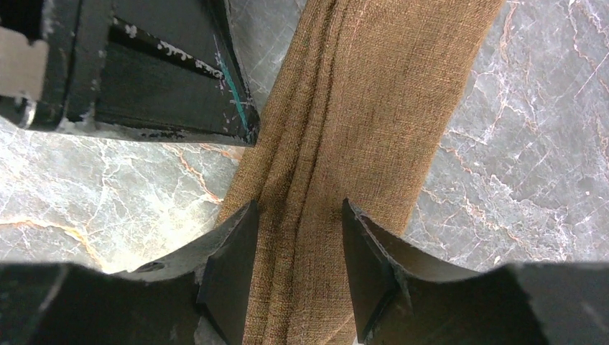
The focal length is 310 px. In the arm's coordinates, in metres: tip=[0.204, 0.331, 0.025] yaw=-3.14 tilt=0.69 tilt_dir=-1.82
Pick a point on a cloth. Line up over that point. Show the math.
Cloth: pixel (366, 93)
Where the gripper would land: (298, 205)
Error right in the image ≈ 0.032 m
Error up in the image ≈ 0.054 m
Image right, in the arm's axes = (cos(yaw), sin(yaw)) = (cos(-3.14), sin(-3.14)) = (-1.000, -0.002)
Image up, in the arm's axes = (-sin(yaw), cos(yaw)) = (0.002, -1.000)
Move = error right × image right + error up × image up = 0.032 × (-1.000, -0.002) + 0.054 × (0.002, -1.000) = (-0.032, -0.054) m
Goal = tip + move = (0.204, 0.331) + (-0.032, -0.054) = (0.172, 0.277) m
Distance to move = √((-0.032)² + (-0.054)²) = 0.063 m
Lined up already (within 0.02 m)? 0.063 ≥ 0.02, so no
